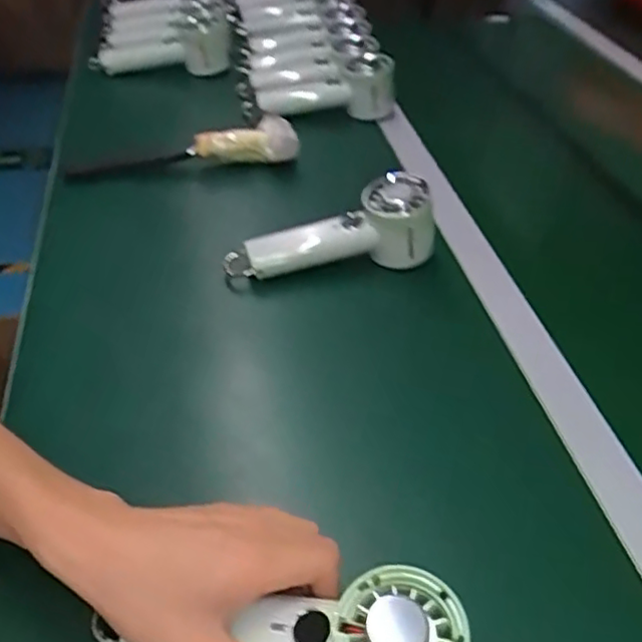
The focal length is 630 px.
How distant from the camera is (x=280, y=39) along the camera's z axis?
1.095 m

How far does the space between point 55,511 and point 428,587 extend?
19.6cm

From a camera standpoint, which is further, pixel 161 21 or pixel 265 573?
pixel 161 21

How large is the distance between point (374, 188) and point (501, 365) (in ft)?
0.678

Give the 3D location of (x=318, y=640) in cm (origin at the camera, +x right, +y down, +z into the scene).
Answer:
(-0.1, 16.2, 32.1)

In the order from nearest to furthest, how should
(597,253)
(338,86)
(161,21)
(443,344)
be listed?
(443,344) < (338,86) < (161,21) < (597,253)

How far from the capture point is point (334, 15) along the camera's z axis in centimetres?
105.0

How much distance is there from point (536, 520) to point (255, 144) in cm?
50.4

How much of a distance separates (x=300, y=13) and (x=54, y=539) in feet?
3.458

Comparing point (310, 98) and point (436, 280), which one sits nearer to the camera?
point (436, 280)

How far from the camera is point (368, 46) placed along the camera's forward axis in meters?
0.906

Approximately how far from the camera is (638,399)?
1113 mm

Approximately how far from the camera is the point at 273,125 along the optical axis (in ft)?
2.490

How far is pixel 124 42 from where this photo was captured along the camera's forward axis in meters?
0.992

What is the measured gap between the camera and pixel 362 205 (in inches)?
23.36

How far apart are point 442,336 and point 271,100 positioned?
0.574 m

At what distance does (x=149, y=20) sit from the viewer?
102.7cm

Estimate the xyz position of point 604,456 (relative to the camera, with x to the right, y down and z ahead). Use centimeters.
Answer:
(21.8, 10.5, 48.8)

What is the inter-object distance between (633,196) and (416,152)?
601mm

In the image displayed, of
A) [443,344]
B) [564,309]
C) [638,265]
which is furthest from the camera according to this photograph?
[564,309]

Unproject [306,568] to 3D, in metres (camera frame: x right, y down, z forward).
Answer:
(-0.008, 0.131, 0.337)

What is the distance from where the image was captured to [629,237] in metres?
1.261

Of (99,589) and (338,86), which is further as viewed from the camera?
(338,86)
